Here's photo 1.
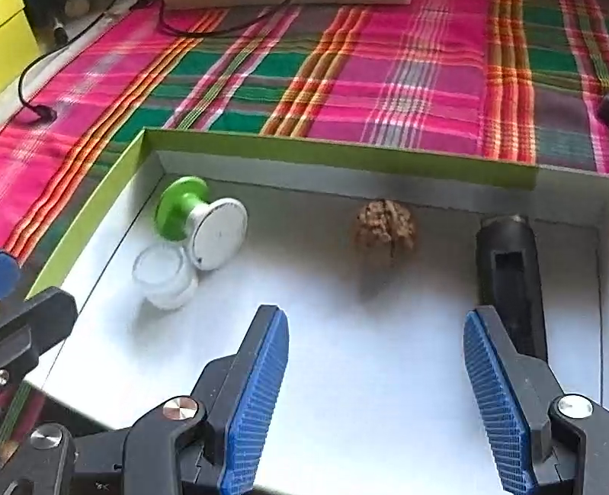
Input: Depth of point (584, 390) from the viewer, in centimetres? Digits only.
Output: 15.3
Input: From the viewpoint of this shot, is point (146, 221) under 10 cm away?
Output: No.
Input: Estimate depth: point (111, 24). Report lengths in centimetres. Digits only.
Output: 44.7
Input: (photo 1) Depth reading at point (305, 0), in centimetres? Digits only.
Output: 38.2
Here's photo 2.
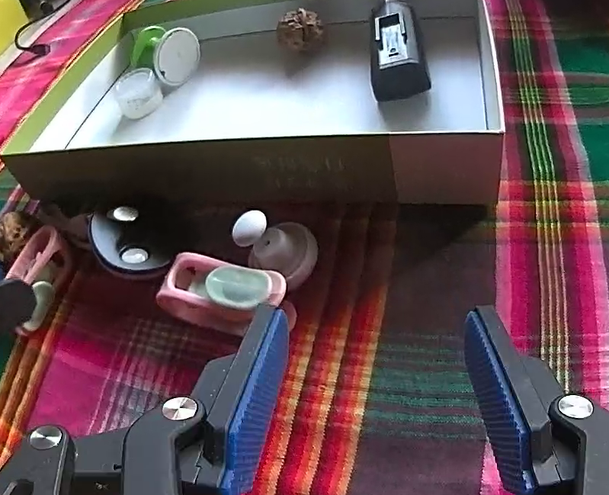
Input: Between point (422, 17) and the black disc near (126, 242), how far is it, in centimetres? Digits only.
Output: 20.3
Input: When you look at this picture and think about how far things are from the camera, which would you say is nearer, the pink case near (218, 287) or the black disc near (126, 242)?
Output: pink case
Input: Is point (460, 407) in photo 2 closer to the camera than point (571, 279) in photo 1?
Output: Yes.
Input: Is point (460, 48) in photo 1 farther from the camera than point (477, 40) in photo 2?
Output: Yes.
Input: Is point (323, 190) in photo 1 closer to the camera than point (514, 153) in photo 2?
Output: No.
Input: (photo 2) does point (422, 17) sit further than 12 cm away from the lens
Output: Yes.
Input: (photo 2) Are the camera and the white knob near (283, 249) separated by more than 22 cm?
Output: No.
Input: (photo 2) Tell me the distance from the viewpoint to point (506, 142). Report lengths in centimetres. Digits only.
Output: 18.0
